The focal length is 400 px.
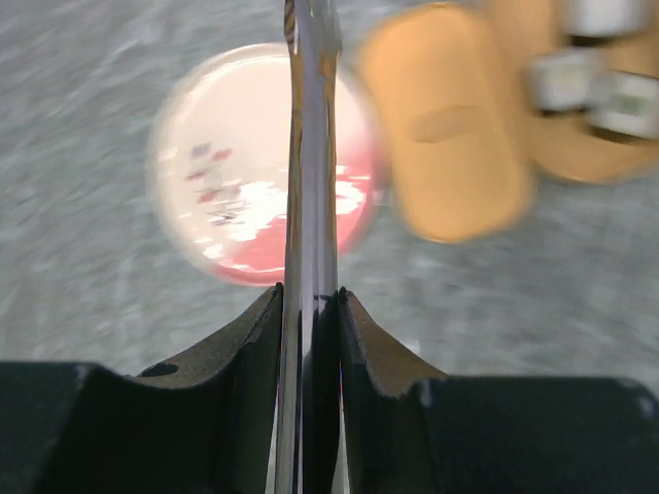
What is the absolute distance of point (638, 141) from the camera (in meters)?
0.29

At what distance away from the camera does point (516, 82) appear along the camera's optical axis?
312 mm

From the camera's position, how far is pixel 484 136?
319 mm

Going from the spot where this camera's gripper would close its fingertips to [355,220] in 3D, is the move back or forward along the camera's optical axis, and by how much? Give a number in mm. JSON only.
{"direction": "forward", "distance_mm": 190}

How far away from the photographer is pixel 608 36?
0.922ft

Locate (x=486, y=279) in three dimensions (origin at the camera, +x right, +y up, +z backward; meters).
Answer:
(0.132, -0.025, -0.334)

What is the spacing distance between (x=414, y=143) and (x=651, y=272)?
0.686 feet

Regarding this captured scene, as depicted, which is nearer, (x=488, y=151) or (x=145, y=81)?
(x=488, y=151)

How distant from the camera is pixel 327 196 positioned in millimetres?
139

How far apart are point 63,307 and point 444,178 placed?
15.78 inches

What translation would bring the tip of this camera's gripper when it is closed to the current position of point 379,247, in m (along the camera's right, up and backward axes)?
(0.050, 0.019, -0.200)

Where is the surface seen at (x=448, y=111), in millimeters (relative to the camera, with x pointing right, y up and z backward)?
(97, 111, -323)

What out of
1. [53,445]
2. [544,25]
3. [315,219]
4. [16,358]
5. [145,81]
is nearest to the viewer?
[53,445]

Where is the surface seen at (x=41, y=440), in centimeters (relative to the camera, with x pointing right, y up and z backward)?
(-2.2, -1.5, -3.1)

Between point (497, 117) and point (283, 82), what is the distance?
17.9cm

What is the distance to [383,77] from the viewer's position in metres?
0.33

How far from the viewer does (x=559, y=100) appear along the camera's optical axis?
287mm

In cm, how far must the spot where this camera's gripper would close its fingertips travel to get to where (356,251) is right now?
20.7

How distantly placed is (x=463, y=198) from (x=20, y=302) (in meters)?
0.46

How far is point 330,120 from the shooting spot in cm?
14.8

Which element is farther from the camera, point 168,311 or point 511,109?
point 168,311

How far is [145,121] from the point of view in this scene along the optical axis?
1.262 ft

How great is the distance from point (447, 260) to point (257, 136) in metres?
0.20

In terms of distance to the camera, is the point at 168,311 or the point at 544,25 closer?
the point at 544,25

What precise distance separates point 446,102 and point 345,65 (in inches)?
3.62

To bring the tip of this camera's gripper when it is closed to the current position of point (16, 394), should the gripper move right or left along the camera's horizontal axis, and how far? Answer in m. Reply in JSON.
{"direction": "left", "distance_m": 0.020}

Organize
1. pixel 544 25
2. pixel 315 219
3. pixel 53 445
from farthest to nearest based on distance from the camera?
1. pixel 544 25
2. pixel 315 219
3. pixel 53 445
